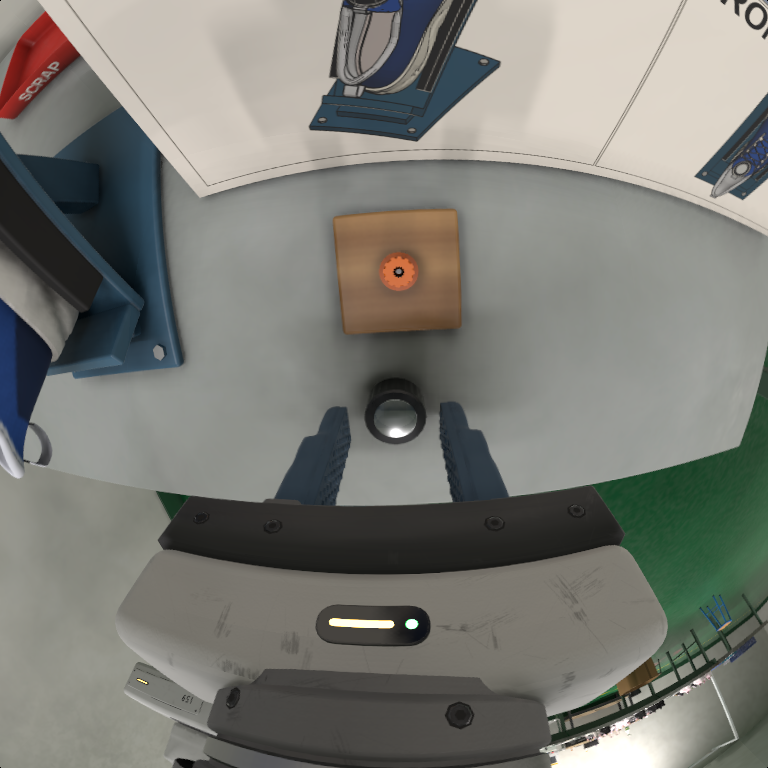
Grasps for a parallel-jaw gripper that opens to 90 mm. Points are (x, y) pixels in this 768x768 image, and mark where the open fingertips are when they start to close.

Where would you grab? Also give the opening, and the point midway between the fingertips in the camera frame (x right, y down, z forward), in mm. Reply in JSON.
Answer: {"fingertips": [[318, 277], [478, 268]], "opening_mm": 81, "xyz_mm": [7, -56, 155]}

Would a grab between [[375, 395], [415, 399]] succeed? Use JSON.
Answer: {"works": false, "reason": "too_narrow"}

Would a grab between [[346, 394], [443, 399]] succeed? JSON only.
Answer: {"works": true}

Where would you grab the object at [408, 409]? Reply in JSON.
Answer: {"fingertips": [[346, 404], [442, 407]]}

